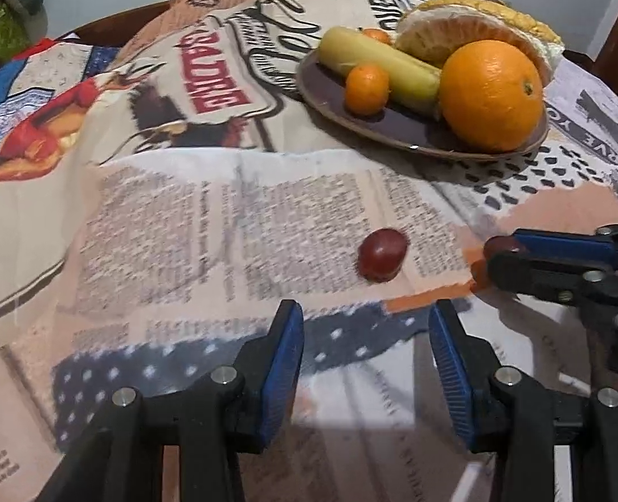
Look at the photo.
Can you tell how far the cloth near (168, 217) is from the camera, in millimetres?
approx. 161 millimetres

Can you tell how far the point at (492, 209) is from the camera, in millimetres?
approx. 178 millimetres

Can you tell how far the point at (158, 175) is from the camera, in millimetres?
approx. 172 millimetres

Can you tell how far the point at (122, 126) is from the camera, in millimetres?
approx. 193 millimetres

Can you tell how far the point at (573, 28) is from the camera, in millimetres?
approx. 1320 millimetres

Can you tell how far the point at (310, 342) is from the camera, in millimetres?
approx. 134 millimetres

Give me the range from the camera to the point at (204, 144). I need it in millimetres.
approx. 184 millimetres

